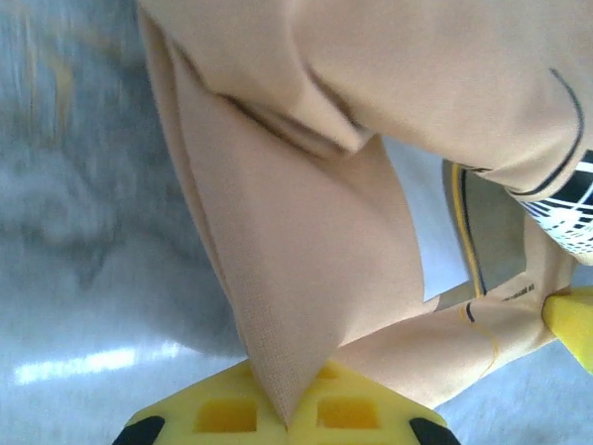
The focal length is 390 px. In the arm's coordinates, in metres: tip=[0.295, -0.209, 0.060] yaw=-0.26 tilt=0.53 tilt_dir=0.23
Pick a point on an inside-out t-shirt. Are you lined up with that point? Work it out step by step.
Inside-out t-shirt: pixel (296, 242)
Spot straight below the gripper: (224, 310)
Error right in the picture ≈ 0.002 m
Error up in the picture ≈ 0.034 m
Picture right, in the arm's axes = (cos(yaw), sin(yaw)) = (cos(-0.26), sin(-0.26)) = (0.966, -0.257)
Picture up, in the arm's axes = (-sin(yaw), cos(yaw)) = (0.257, 0.966)
Move = error right · picture right + error up · picture up = 0.002 · (0.966, -0.257) + 0.034 · (0.257, 0.966) = (0.011, 0.032) m
New position = tip + move = (0.295, -0.209) + (0.011, 0.032) = (0.306, -0.177) m
Distance to move = √(0.011² + 0.032²) = 0.034 m
Lined up (within 0.02 m)? 0.034 ≥ 0.02, so no
